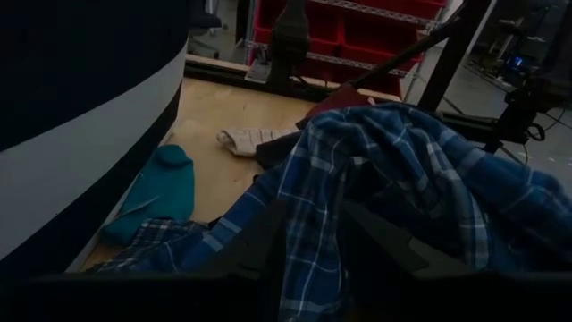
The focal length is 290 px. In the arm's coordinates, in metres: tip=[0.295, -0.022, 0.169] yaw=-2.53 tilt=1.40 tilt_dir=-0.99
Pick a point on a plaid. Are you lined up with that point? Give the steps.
Plaid: pixel (393, 189)
Where the gripper would land if lowered vertically: below the image
Offset right in the image ≈ 0.058 m
Offset up in the image ≈ 0.058 m
Image right, in the arm's axes = (cos(yaw), sin(yaw)) = (cos(-2.53), sin(-2.53)) = (-0.819, -0.574)
Image up, in the arm's axes = (-sin(yaw), cos(yaw)) = (0.574, -0.819)
Move = offset right * image right + offset up * image up = 0.058 * (-0.819, -0.574) + 0.058 * (0.574, -0.819) = (-0.014, -0.081) m
Goal = tip + move = (0.295, -0.022) + (-0.014, -0.081) = (0.281, -0.103) m
Distance to move = sqrt((-0.014)^2 + (-0.081)^2) = 0.082 m
Lined up (within 0.02 m)? 0.082 >= 0.02, so no
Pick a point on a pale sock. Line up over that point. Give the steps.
Pale sock: pixel (251, 138)
Where the gripper would land if lowered vertically: below the image
Offset right in the image ≈ -0.044 m
Offset up in the image ≈ 0.347 m
Image right, in the arm's axes = (cos(yaw), sin(yaw)) = (cos(-2.53), sin(-2.53)) = (-0.819, -0.574)
Image up, in the arm's axes = (-sin(yaw), cos(yaw)) = (0.574, -0.819)
Move = offset right * image right + offset up * image up = -0.044 * (-0.819, -0.574) + 0.347 * (0.574, -0.819) = (0.235, -0.259) m
Goal = tip + move = (0.295, -0.022) + (0.235, -0.259) = (0.530, -0.281) m
Distance to move = sqrt(0.235^2 + (-0.259)^2) = 0.350 m
Already lined up (within 0.02 m)? 0.350 >= 0.02, so no
